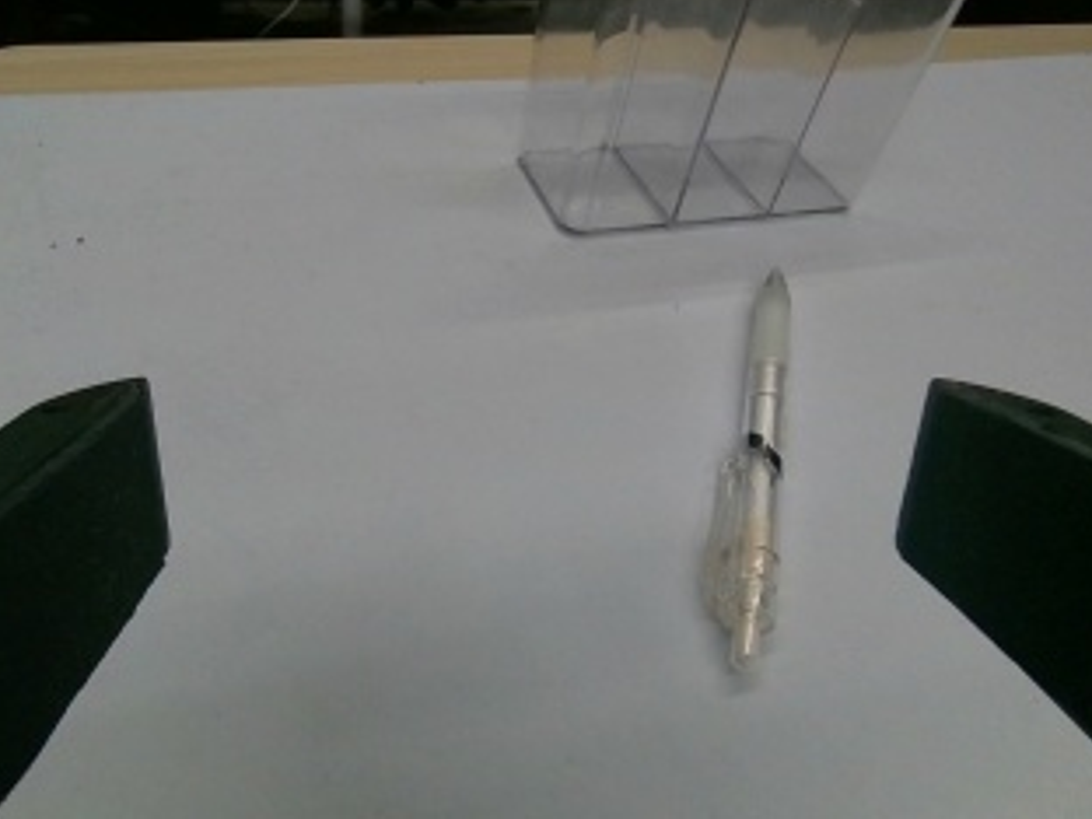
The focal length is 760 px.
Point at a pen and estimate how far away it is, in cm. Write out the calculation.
Location: (736, 582)
Opposite edges: (721, 468), (780, 472)
Size in pixels = √((780 - 721)² + (472 - 468)²) = 59 px
Actual size ≈ 1.5 cm
Depth = focal length · actual size / size in pixels = 760 · 1.5 / 59 = 19.3 cm
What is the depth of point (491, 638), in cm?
16.8
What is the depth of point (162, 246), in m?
0.251
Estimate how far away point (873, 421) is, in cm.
22.1
